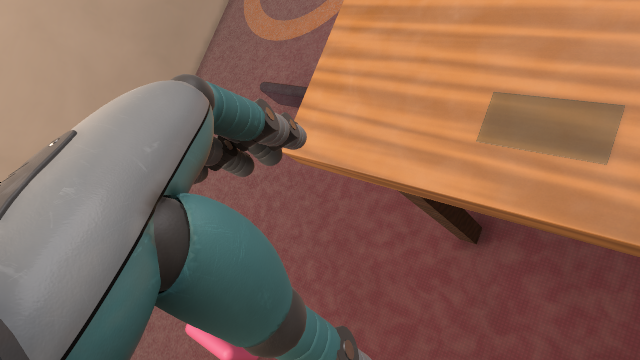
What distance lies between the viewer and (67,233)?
7.6cm

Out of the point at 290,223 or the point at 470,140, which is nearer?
the point at 470,140

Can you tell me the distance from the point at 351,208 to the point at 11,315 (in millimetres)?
1346

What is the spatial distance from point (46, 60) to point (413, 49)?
1.603 meters

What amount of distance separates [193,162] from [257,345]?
0.178 feet

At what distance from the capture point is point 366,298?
4.180 feet

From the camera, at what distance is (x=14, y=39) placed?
151.7cm

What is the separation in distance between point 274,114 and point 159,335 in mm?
1738

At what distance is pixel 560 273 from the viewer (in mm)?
1033

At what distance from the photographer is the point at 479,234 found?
3.782ft

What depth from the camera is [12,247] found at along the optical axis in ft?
0.235

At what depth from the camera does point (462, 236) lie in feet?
3.615

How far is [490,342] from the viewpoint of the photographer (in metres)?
1.065

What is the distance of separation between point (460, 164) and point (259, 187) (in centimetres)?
125.3

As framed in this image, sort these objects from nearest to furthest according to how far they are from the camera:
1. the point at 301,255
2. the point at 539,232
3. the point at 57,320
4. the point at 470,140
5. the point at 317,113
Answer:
the point at 57,320, the point at 470,140, the point at 317,113, the point at 539,232, the point at 301,255

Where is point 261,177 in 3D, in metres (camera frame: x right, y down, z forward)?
(-0.229, -0.010, 1.659)

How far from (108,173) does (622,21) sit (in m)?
0.499

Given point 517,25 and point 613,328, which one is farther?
point 613,328

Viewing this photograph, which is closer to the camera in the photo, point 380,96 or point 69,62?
point 380,96

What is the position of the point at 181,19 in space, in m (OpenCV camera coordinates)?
(-0.652, -0.756, 1.995)

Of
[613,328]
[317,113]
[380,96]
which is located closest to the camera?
[380,96]

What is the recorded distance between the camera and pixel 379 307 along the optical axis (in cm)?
124.4

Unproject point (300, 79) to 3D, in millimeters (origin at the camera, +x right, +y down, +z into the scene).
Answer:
(-79, -408, 1717)
